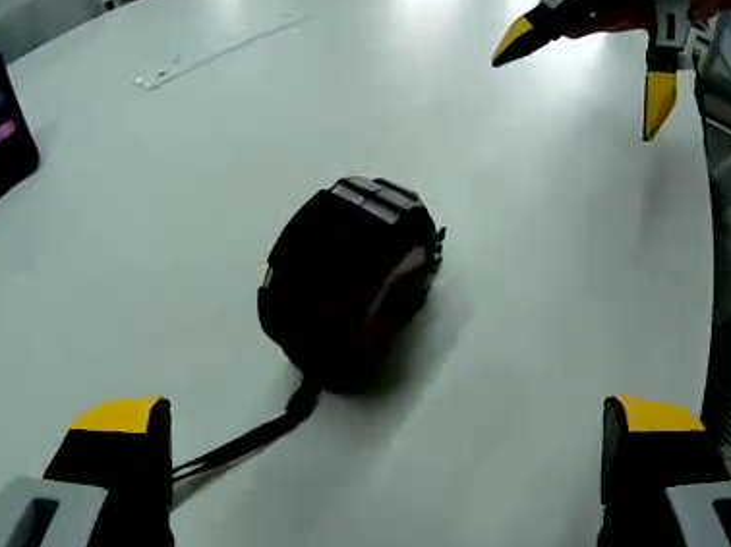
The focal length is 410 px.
Comparing how far the spot at pixel (159, 60) and the spot at pixel (704, 290) are from the camera, the nearer is the spot at pixel (704, 290).
Seen from the camera, of the spot at pixel (287, 205) and the spot at pixel (534, 449) the further one is the spot at pixel (287, 205).
The depth at the spot at pixel (679, 325) is 20.5 cm.
By my estimate, the spot at pixel (178, 459) is 17.1 cm from the camera.
Looking through the camera, the spot at pixel (151, 242) is about 25.7 cm away.
